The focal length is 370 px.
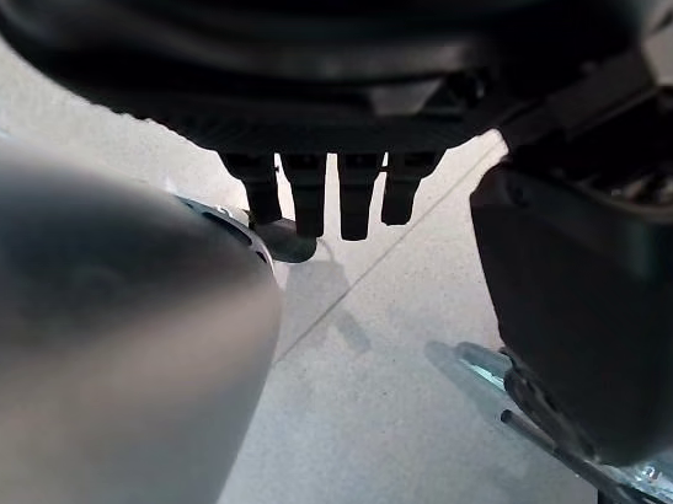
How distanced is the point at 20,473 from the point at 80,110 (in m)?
0.716

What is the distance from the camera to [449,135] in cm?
6.8

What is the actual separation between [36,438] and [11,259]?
0.150ft

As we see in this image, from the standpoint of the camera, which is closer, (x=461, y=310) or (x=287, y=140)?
(x=287, y=140)

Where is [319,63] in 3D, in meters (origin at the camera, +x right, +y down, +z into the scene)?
(-0.002, -0.025, 0.052)

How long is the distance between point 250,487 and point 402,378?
29.4cm

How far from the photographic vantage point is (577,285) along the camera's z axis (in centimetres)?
5.9

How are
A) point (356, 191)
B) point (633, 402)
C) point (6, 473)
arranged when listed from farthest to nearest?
point (356, 191), point (6, 473), point (633, 402)

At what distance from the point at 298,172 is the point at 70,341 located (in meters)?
0.085

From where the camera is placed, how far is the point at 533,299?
0.237 feet

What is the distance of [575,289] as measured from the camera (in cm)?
6.0

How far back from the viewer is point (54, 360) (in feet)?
0.340

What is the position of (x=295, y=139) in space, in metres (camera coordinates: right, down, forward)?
(-0.008, -0.022, 0.074)

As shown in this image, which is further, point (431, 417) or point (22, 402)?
point (431, 417)

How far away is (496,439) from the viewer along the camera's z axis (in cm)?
61.2

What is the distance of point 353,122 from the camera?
6.5 cm

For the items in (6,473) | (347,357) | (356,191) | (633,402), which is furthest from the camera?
(347,357)

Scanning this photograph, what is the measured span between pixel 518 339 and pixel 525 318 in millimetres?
11

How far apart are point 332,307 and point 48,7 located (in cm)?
57.8

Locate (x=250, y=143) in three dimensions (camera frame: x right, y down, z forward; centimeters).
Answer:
(-1.7, -2.2, 7.7)

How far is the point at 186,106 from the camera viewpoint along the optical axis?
59mm

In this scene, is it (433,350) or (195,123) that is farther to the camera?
(433,350)

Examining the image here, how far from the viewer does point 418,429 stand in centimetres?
60.1
